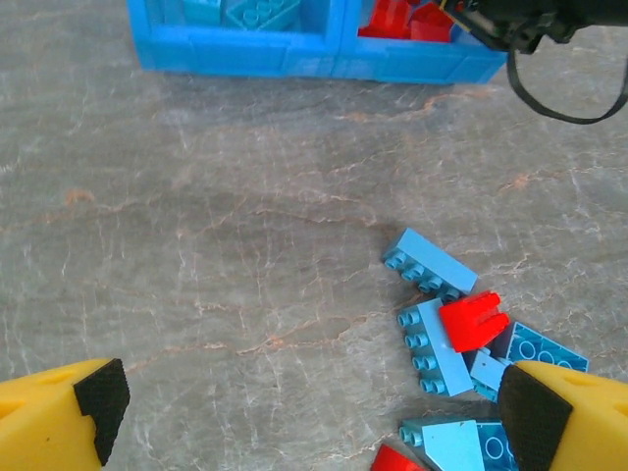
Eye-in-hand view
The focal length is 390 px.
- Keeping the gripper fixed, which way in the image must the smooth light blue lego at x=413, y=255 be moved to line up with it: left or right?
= left
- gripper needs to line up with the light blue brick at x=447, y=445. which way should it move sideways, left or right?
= right
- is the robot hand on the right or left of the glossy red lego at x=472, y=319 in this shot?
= left
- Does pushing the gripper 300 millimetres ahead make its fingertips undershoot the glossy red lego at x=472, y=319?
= nope
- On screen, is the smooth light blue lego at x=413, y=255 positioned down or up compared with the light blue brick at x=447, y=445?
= up
